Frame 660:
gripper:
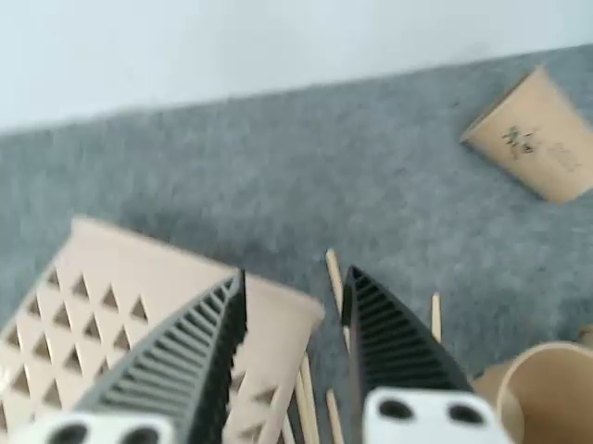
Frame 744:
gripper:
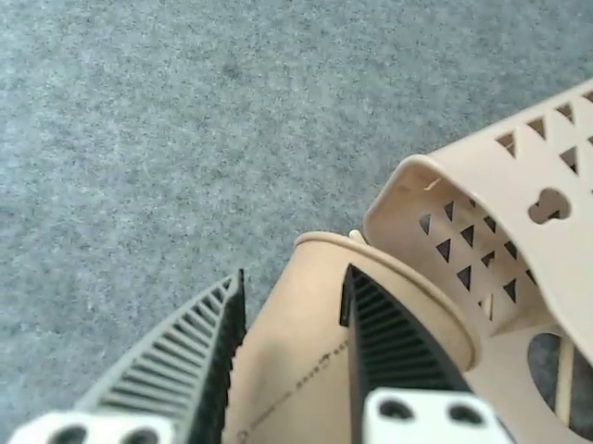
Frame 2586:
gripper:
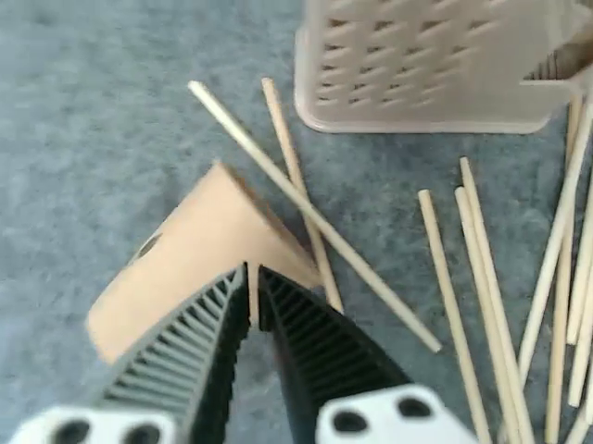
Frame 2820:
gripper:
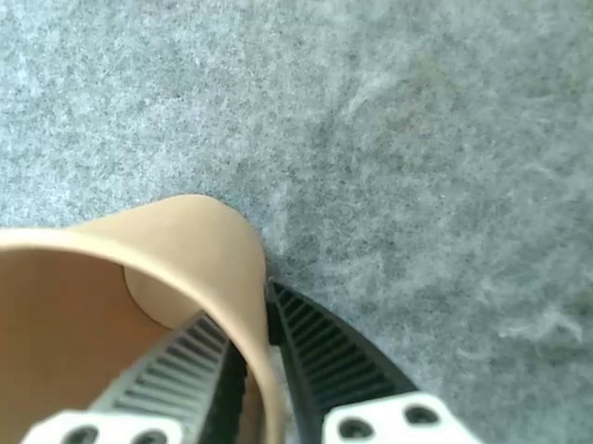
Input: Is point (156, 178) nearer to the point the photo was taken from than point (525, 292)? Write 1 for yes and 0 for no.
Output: 0
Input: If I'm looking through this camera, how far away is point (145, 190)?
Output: 0.16 m
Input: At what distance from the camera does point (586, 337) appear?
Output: 0.13 m
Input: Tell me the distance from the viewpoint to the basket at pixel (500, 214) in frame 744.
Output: 0.12 m
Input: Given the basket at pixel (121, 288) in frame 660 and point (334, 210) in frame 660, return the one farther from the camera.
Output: Point (334, 210) in frame 660
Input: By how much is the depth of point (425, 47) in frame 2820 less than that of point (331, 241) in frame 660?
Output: 0.16 m
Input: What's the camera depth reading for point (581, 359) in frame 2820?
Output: 0.13 m
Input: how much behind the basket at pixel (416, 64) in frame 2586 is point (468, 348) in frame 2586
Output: 0.05 m
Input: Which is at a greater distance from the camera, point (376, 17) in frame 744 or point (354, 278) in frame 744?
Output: Point (376, 17) in frame 744
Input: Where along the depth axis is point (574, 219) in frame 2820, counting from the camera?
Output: 0.13 m
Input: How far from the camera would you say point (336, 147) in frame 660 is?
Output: 0.33 m
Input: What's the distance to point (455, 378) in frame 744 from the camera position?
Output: 0.08 m
